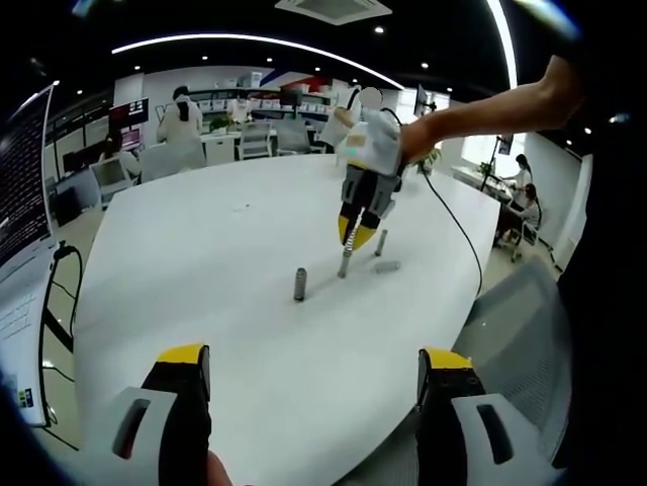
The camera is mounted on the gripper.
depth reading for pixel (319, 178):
860 mm
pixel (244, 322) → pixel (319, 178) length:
722 mm
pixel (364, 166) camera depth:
240 mm
